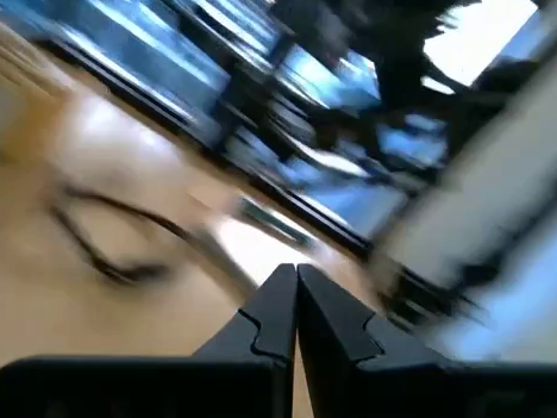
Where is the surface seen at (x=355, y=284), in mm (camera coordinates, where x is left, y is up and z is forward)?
(-131, -129, 670)

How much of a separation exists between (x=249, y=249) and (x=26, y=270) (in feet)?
0.96

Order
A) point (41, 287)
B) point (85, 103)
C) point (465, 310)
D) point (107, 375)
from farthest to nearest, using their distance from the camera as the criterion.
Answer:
1. point (465, 310)
2. point (85, 103)
3. point (41, 287)
4. point (107, 375)

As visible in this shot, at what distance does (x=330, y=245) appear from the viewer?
2.459 ft

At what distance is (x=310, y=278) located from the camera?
9.5 centimetres

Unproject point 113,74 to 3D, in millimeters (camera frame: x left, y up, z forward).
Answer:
(306, 249, 697)

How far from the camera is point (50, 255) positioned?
29.8 centimetres

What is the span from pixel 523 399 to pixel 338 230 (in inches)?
30.22

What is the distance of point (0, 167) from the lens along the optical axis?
0.34 m

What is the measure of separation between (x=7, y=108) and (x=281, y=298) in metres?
0.33

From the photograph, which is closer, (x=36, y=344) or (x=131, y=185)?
(x=36, y=344)

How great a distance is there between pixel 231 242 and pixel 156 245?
13.0 centimetres

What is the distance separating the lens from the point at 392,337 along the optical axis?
0.07m

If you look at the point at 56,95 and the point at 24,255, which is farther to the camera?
the point at 56,95

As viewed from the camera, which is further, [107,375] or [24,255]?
[24,255]

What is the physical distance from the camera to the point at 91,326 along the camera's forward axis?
270 millimetres

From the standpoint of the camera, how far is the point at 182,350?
1.013 feet

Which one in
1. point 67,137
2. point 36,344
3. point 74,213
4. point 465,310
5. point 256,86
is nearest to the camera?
point 36,344

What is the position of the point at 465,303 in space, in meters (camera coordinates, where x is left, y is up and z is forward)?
(-0.426, -0.215, 0.897)

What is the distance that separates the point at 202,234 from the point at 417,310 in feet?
1.93

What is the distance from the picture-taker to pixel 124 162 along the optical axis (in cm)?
49.7

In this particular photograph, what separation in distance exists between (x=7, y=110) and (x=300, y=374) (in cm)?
35.5

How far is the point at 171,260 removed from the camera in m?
0.40
